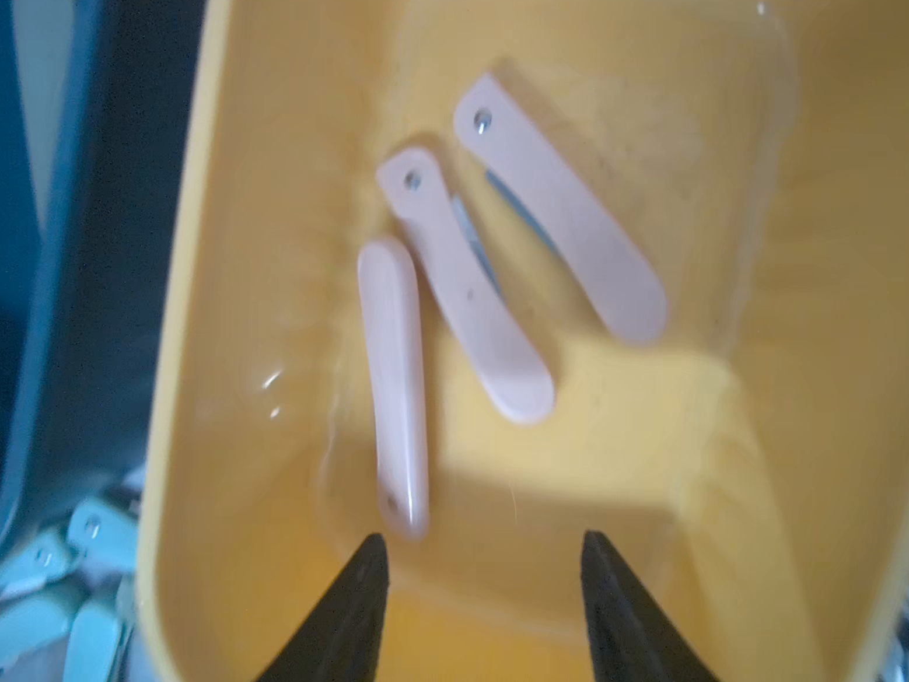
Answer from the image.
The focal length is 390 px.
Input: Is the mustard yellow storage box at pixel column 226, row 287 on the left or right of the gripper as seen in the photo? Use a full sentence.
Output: In this image, the mustard yellow storage box at pixel column 226, row 287 sits on the gripper's left.
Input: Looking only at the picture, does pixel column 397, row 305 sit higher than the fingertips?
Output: Yes.
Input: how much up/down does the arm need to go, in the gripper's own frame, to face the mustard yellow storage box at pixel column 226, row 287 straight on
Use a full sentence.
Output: The end-effector-frame vertical offset from the gripper line to the mustard yellow storage box at pixel column 226, row 287 comes out to 0.054 m up.
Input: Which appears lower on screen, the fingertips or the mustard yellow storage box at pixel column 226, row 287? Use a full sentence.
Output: In the image, the fingertips appear lower than the mustard yellow storage box at pixel column 226, row 287.
